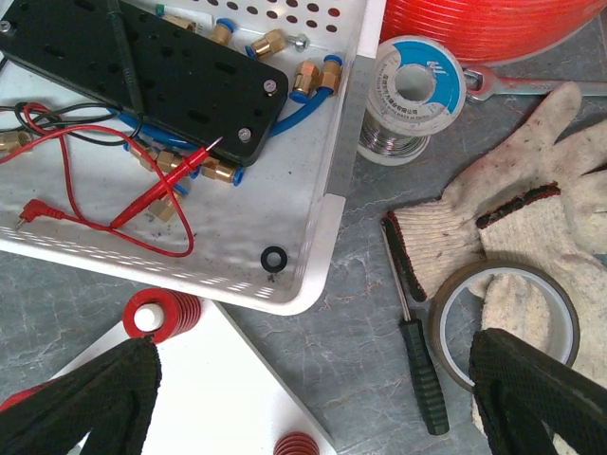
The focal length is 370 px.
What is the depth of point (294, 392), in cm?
25.1
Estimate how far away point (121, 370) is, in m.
0.08
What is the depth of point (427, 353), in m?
0.24
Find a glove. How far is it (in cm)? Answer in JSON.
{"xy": [439, 234], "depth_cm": 25.7}
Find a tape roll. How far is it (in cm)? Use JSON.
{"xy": [563, 346], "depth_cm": 23.9}
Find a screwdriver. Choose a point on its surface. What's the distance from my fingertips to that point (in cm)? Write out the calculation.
Where the fingertips would meet: pixel (304, 352), depth ~ 9.6 cm
Screwdriver: pixel (427, 386), depth ~ 23.8 cm
Ahead = object depth - fingertip depth = 23.8 - 9.6 = 14.2 cm
Right of the fingertips ~ 8.1 cm
Down from the fingertips ~ 7.1 cm
Straight-line distance = sqrt(ahead**2 + right**2 + down**2) = sqrt(14.2**2 + 8.1**2 + 7.1**2) = 17.8 cm
